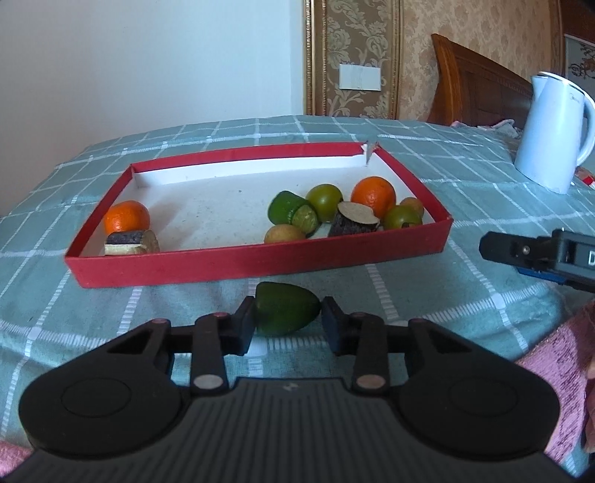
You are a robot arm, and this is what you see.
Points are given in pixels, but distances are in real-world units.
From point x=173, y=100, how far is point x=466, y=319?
0.888m.

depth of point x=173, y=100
0.731m.

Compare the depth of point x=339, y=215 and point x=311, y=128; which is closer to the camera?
Point x=339, y=215.

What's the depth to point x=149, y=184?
0.315m.

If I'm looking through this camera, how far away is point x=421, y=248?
0.206m.

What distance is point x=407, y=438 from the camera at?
0.040m.

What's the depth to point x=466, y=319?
0.156m.

